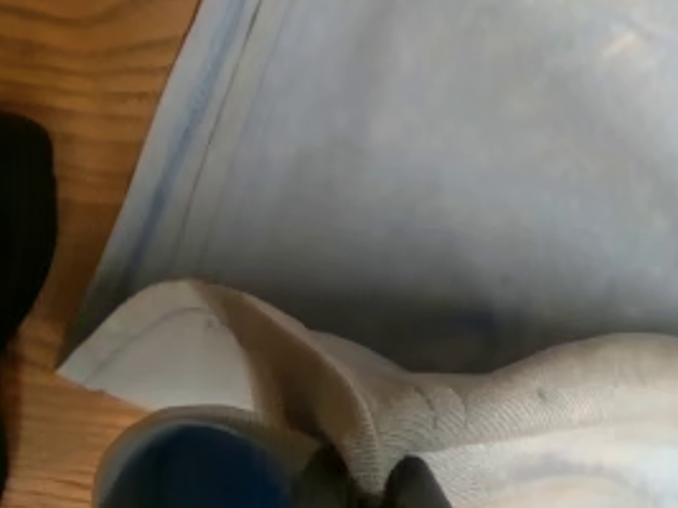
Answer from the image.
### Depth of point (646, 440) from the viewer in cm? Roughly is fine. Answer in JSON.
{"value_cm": 30}

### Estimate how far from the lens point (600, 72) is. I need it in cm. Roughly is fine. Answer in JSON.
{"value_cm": 29}

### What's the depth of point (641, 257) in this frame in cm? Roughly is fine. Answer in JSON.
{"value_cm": 31}

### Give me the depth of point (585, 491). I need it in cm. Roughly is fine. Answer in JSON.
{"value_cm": 31}

